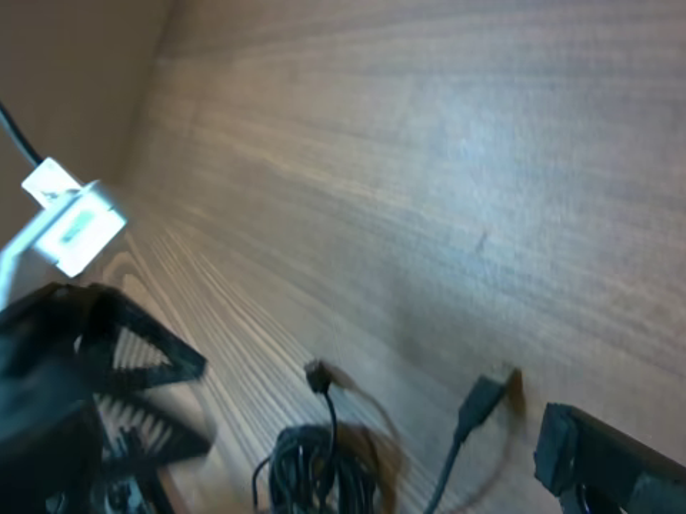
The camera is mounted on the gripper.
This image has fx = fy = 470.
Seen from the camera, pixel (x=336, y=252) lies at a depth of 36.3 centimeters.
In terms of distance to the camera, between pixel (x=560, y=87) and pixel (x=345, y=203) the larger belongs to pixel (x=345, y=203).
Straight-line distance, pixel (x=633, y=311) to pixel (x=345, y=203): 21.1 centimeters.
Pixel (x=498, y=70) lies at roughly 29.3 centimeters from the camera.
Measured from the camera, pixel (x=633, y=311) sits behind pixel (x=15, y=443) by 14.6 centimeters.
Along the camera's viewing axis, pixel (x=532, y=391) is 24.0 centimeters out.
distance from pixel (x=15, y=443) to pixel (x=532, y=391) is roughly 22.9 centimeters
